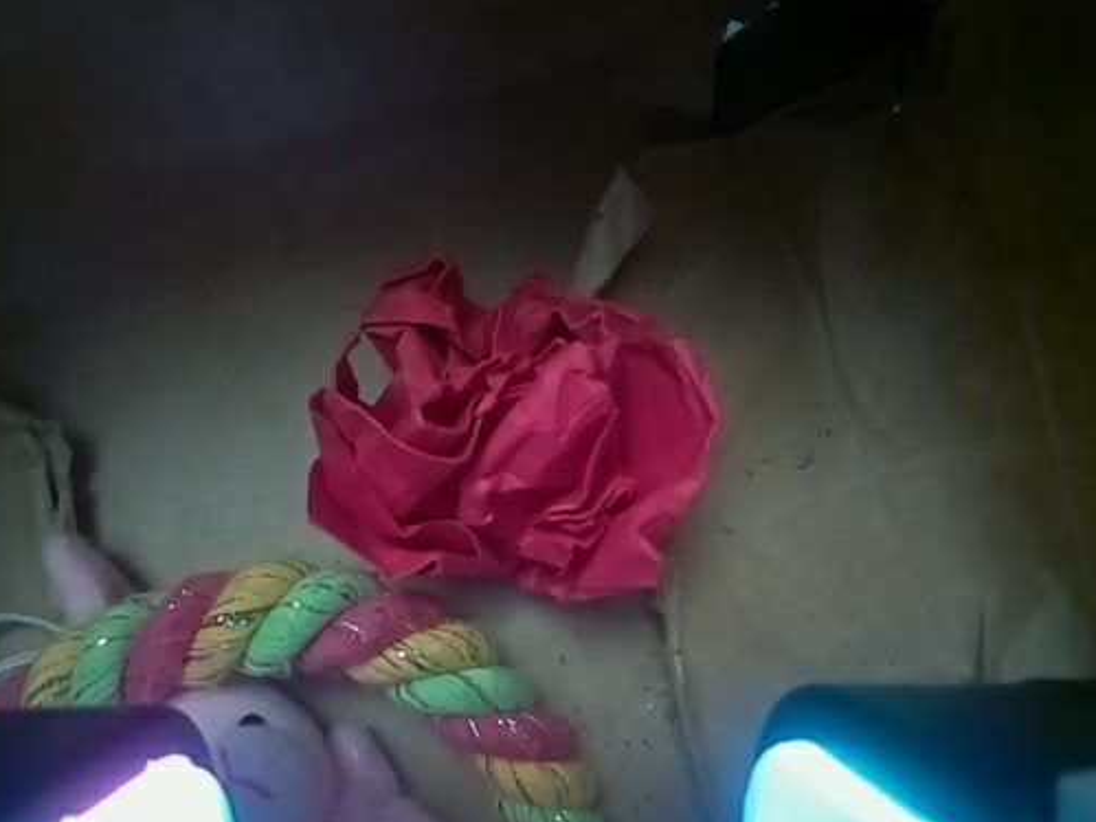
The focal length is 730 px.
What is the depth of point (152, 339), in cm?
13.5
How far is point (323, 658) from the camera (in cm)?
11.2
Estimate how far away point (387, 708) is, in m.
0.132
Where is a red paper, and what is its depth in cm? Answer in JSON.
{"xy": [534, 440], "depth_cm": 9.7}
